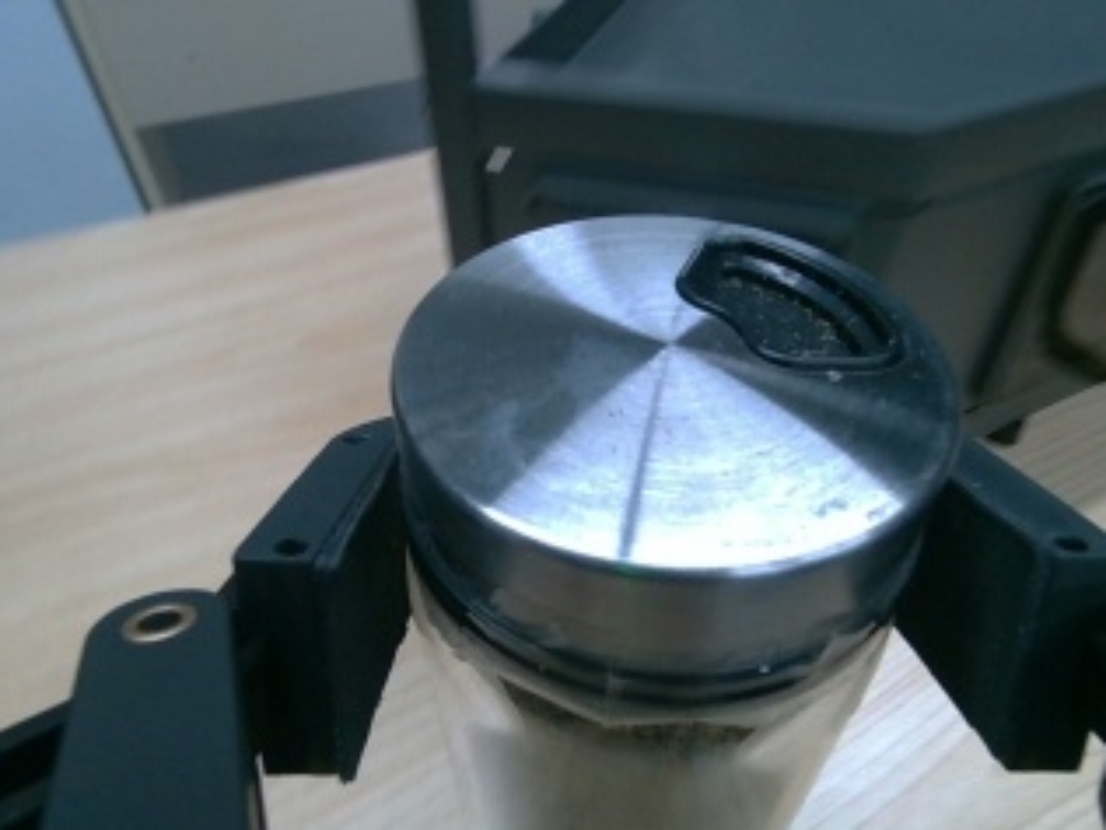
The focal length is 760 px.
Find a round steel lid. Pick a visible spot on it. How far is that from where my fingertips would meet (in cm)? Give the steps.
Where the fingertips would meet: pixel (629, 471), depth ≈ 11.4 cm
Round steel lid: pixel (680, 418), depth ≈ 6.8 cm
Ahead = object depth - fingertip depth = 6.8 - 11.4 = -4.6 cm
Right of the fingertips ≈ 0.1 cm
Down from the fingertips ≈ -0.8 cm
Total distance = √(ahead² + right² + down²) = √((-4.6)² + 0.1² + (-0.8)²) = 4.7 cm
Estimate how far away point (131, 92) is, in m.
1.23
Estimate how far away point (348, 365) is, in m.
0.30
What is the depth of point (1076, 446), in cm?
25.2
